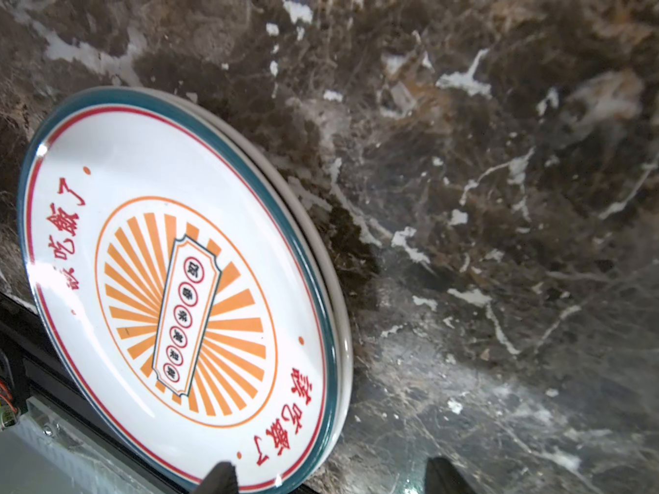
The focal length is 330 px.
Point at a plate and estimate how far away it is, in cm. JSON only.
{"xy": [178, 283], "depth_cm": 15.0}
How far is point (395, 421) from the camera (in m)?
0.143
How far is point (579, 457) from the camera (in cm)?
11.7
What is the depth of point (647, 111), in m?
0.082
